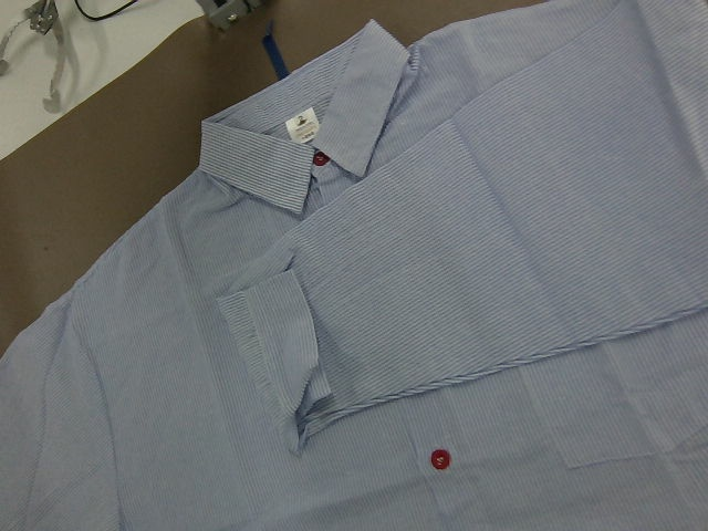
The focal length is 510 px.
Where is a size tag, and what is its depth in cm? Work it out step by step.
Location: (303, 126)
Edge pixels: (289, 134), (316, 120)
Apparent size = √((316 - 289)² + (134 - 120)²) = 30 px
Physical size ≈ 2.5 cm
Depth = focal length · physical size / apparent size = 510 · 2.5 / 30 = 42.5 cm
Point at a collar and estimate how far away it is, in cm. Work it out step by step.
Location: (357, 74)
Edge pixels: (227, 182), (399, 78)
Apparent size = √((399 - 227)² + (182 - 78)²) = 201 px
Physical size ≈ 16.0 cm
Depth = focal length · physical size / apparent size = 510 · 16.0 / 201 = 40.6 cm
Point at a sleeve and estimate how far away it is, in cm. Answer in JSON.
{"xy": [58, 464], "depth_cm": 43.7}
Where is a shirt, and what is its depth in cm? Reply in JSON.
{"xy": [134, 406], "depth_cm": 42.1}
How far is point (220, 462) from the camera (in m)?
0.385
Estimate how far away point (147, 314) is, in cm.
43.1
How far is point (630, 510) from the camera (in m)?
0.303
